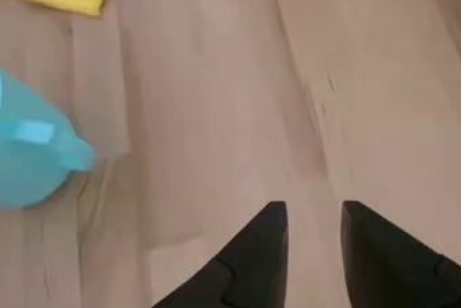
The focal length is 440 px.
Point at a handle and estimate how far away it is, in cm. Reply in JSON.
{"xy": [39, 133], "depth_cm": 25.8}
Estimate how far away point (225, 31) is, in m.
0.360
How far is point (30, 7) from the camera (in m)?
0.416
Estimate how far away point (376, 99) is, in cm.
31.1
